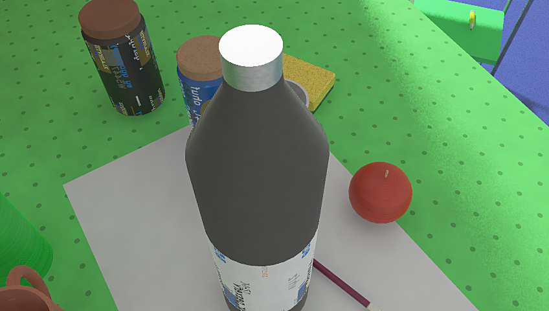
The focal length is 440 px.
Tell me how far into the scene the bottle at (258, 176) sits, measured from the camera. Use m. A rough figure will do.
0.23m
Quick check: how far is the pen at (344, 286) from the bottle at (258, 176)? Use m. A rough figure will do.
0.26m
So how far away from us is the pen at (344, 286) in this picture? Use m. A rough figure will do.
0.45m
Let me know the depth of the jar at (122, 55). Use m. A rough figure will do.
0.51m
Estimate how far from the lens the spot at pixel (125, 31) is. Use m. A rough figure will do.
0.49m
Which one's further back, the spot at pixel (186, 122) or the spot at pixel (447, 267)?
the spot at pixel (186, 122)
Distance from the jar at (122, 55) to the spot at pixel (186, 194)? Use m. A rough figure will do.
0.18m
